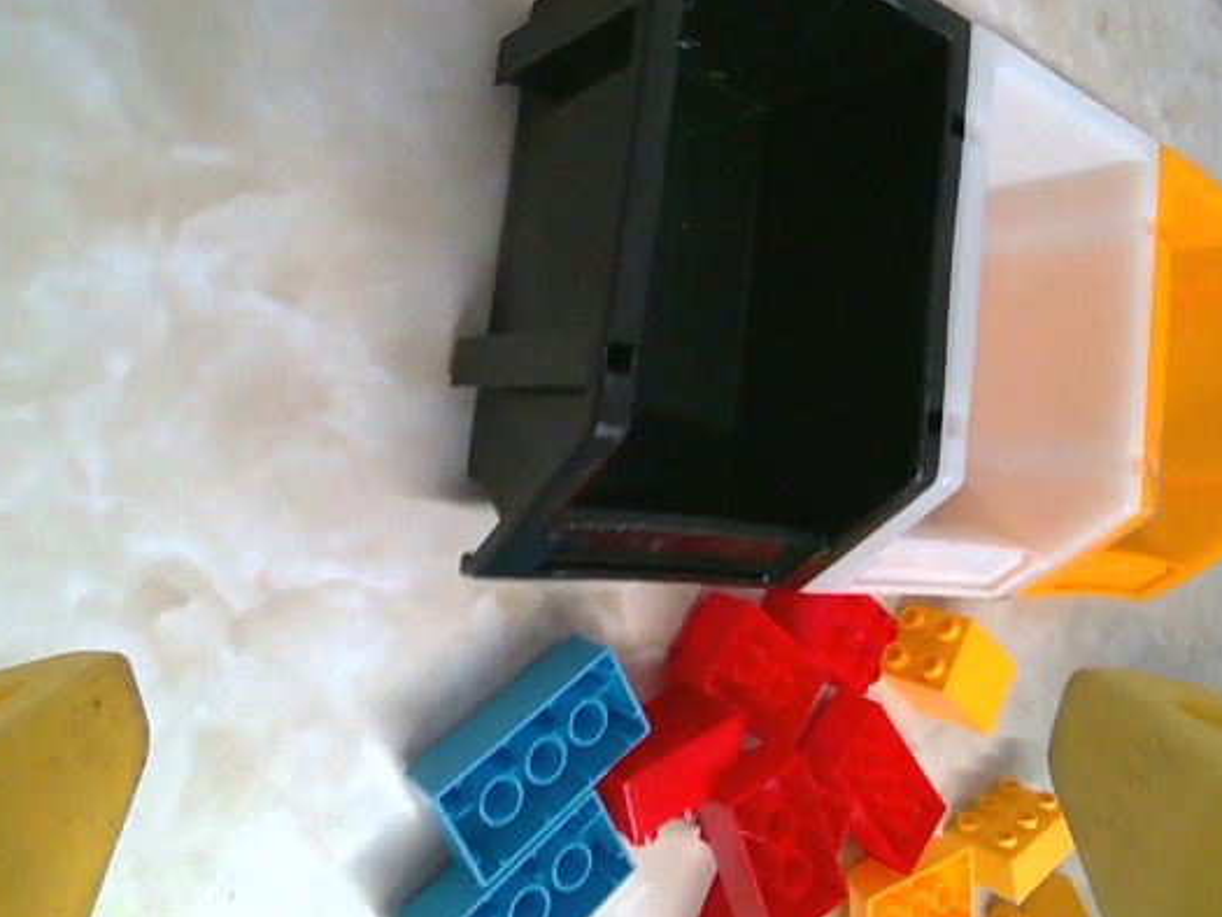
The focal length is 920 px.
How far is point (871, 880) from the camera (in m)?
0.34
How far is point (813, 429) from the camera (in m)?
0.29
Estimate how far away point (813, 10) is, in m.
0.27
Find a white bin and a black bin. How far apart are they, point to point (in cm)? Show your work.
White bin: pixel (1062, 343), depth ≈ 35.4 cm
Black bin: pixel (564, 271), depth ≈ 22.6 cm
Gap in the image plane ≈ 19.0 cm
Depth gap = 35.4 - 22.6 = 12.8 cm
Distance = √(gap in the image plane² + depth gap²) = √(19.0² + 12.8²) = 22.9 cm
